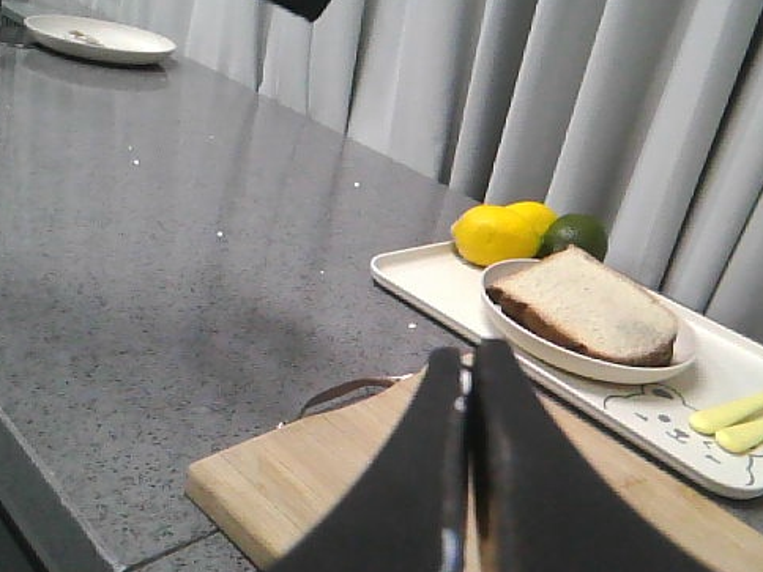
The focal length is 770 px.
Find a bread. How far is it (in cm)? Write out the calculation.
Pixel: (568, 298)
Opposite edges: (522, 270), (670, 359)
Size in pixels = sqrt((670 - 522)^2 + (359 - 270)^2) = 173 px
True size: about 14.2 cm
Depth = focal length * true size / size in pixels = 770 * 14.2 / 173 = 63.2 cm
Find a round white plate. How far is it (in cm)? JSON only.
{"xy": [74, 35], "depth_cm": 130.7}
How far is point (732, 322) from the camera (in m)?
0.823
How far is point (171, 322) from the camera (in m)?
0.550
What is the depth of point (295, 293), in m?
0.637
